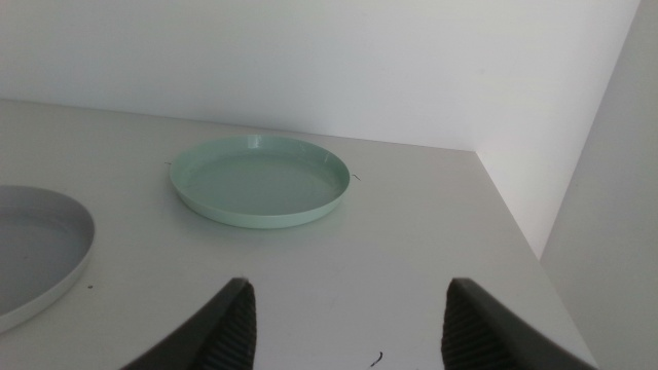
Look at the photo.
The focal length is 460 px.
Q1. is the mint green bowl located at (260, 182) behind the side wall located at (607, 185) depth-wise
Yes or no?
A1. no

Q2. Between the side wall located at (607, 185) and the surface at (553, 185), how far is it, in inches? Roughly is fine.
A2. That's roughly 4 in.

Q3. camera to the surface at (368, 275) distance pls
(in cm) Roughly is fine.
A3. Looks like 38 cm.

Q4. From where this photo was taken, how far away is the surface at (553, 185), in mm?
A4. Roughly 672 mm.

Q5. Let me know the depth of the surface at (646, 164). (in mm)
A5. Roughly 518 mm.

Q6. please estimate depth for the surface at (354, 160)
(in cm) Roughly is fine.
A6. About 58 cm from the camera.

